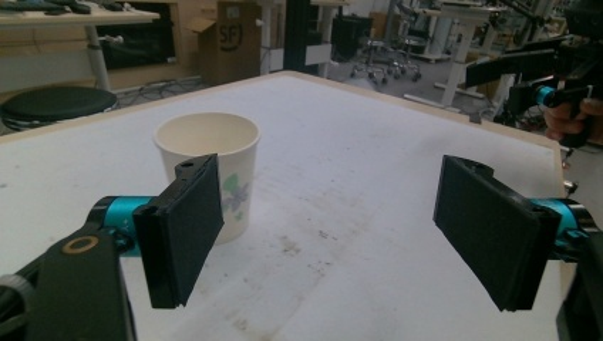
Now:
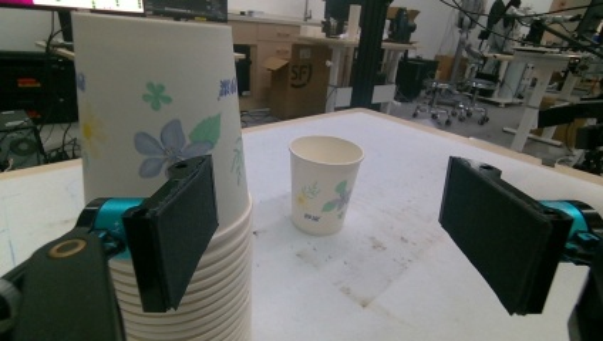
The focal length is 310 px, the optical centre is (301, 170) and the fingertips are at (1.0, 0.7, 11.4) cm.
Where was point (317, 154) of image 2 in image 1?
[197, 142]
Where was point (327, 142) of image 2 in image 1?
[215, 123]
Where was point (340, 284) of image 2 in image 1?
[235, 316]
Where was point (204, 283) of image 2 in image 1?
out of view
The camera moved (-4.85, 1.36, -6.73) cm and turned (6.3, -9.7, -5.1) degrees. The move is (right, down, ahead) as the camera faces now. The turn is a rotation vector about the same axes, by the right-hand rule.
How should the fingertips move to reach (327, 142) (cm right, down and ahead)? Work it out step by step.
Match in image 1: (215, 123)
Lens distortion: small
Corrected for the turn = (215, 123) rotated by (-6.3, 9.7, 5.1) degrees = (273, 154)
Disparity in x = 273 - 327 = -54 px
Pixels from centre = 273 - 301 = -28 px
Depth = (focal length × move right - pixels from centre × move ahead) / disparity = (310 × (-4.85) - (-28) × (-6.73)) / (-54) = (-1503.5 - 188.44) / (-54) = -1691.94 / (-54) = 31.3 cm
Right of the camera = (x - centre x) × depth / focal length = (327 - 301) × 31.3 / 310 = 2.6 cm
Down from the camera = (y - centre y) × depth / focal length = (142 - 170) × 31.3 / 310 = -2.8 cm
From the fingertips = (right, down, depth) - fingertips = (2.6, -2.8, 31.3) - (1.0, 0.7, 11.4) = (1.6, -3.5, 19.9) cm
Would closing now pinch that exact spot? no
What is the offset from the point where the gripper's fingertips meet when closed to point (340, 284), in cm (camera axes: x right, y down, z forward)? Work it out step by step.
Match in image 1: (235, 316)
Lens distortion: small
Corrected for the turn = (235, 316) rotated by (-6.3, 9.7, 5.1) degrees = (272, 351)
Disparity in x = 272 - 340 = -68 px
Pixels from centre = 272 - 301 = -29 px
Depth = (focal length × move right - pixels from centre × move ahead) / disparity = (310 × (-4.85) - (-29) × (-6.73)) / (-68) = (-1503.5 - 195.17) / (-68) = -1698.67 / (-68) = 25.0 cm
Right of the camera = (x - centre x) × depth / focal length = (340 - 301) × 25.0 / 310 = 3.1 cm
Down from the camera = (y - centre y) × depth / focal length = (284 - 170) × 25.0 / 310 = 9.2 cm
From the fingertips = (right, down, depth) - fingertips = (3.1, 9.2, 25.0) - (1.0, 0.7, 11.4) = (2.1, 8.5, 13.6) cm
Would closing now pinch that exact spot? no
